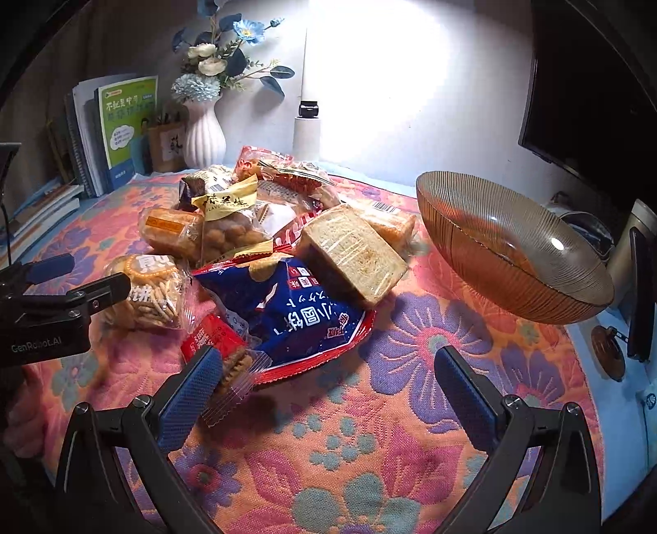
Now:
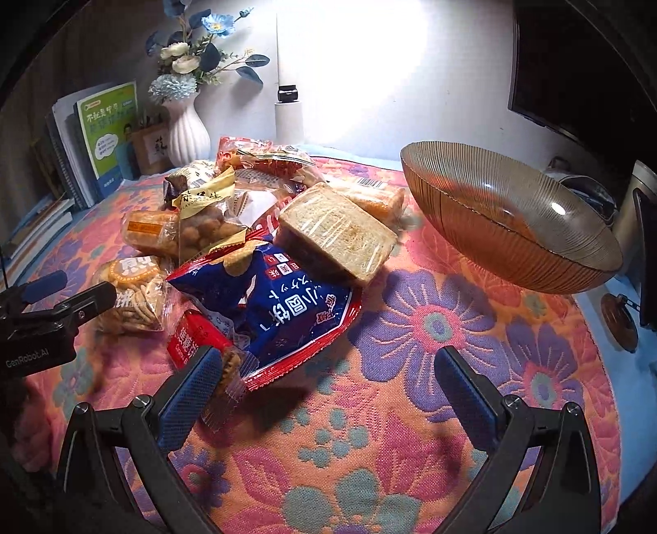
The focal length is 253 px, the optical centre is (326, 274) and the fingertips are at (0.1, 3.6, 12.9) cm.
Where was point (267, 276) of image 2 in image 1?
[288, 286]
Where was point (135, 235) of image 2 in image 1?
[153, 230]
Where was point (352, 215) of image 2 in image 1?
[369, 239]
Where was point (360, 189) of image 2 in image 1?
[375, 212]
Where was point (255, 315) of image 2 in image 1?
[270, 319]
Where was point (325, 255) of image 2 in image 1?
[340, 273]
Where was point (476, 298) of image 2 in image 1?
[475, 324]
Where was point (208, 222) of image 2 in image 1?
[235, 227]
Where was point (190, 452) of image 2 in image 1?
[201, 452]
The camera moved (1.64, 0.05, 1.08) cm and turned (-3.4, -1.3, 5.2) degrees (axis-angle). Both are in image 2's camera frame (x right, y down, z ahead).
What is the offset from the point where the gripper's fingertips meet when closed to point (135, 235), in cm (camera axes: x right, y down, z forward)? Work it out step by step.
Match in image 1: (153, 230)
Lens distortion: too large to triangulate
Estimated depth ≈ 18.2 cm
Right of the camera ≈ -17.6 cm
Down from the camera ≈ -3.6 cm
Offset = (right, down, depth) − fingertips = (-17.6, -3.6, 18.2) − (0.1, 3.6, 12.9) = (-17.7, -7.2, 5.3) cm
If I closed now, would that point be between the fingertips? no
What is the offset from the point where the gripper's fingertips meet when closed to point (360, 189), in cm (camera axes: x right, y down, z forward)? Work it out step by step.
Match in image 1: (375, 212)
Lens distortion: small
With the camera's turn undone = (375, 212) rotated by (3.4, 1.3, -5.2) degrees = (375, 191)
Shift in x = 375 − 360 = 15 px
Pixels from centre = 375 − 326 = 49 px
Depth = (focal length × move right − pixels from centre × move ahead) ÷ shift = (253 × 1.64 − 49 × 1.08) ÷ 15 = (414.92 − 52.92) ÷ 15 = 362 ÷ 15 = 24.1 cm
Right of the camera ≈ 3.5 cm
Down from the camera ≈ -8.5 cm
Offset = (right, down, depth) − fingertips = (3.5, -8.5, 24.1) − (0.1, 3.6, 12.9) = (3.4, -12.1, 11.2) cm
If I closed now, would that point be between the fingertips? no
